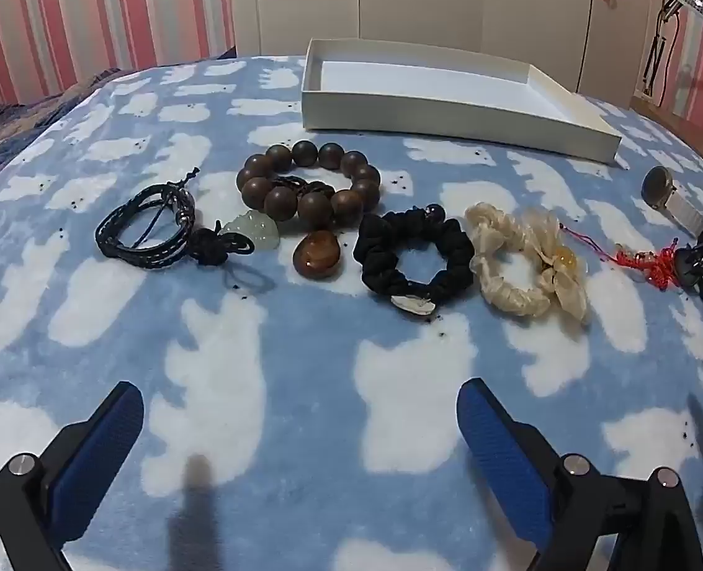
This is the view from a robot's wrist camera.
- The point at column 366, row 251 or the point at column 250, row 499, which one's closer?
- The point at column 250, row 499
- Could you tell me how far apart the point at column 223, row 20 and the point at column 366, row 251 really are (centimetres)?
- Approx. 181.1 centimetres
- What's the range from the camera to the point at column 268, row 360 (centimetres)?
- Approx. 15.8 centimetres
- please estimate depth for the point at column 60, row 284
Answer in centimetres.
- Approx. 17.3 centimetres
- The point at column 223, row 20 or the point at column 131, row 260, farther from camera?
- The point at column 223, row 20
